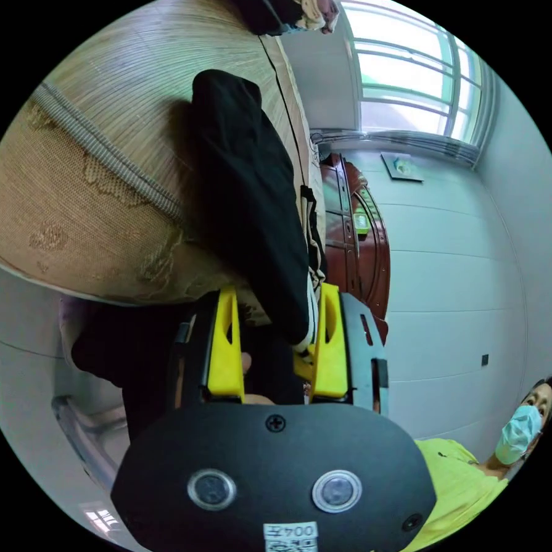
How far does the spot at (x=401, y=400) sit from the spot at (x=168, y=147), in cm? Leave out the unit. 162.2
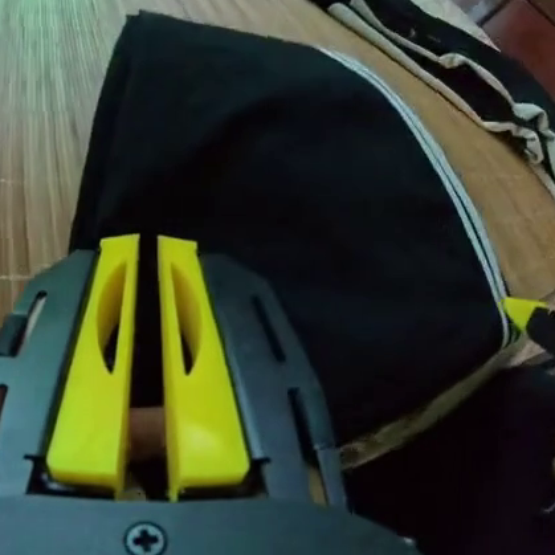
How far does the spot at (x=43, y=337) sit from the spot at (x=272, y=408), in cm? Leave out the unit. 5.4
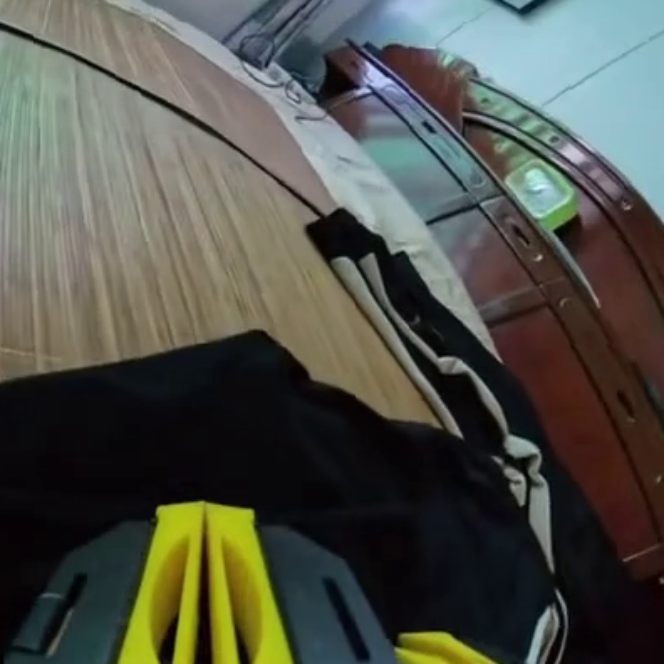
How far does the spot at (x=108, y=150) sit from the spot at (x=0, y=240), in cm? Leave out the unit. 18.5
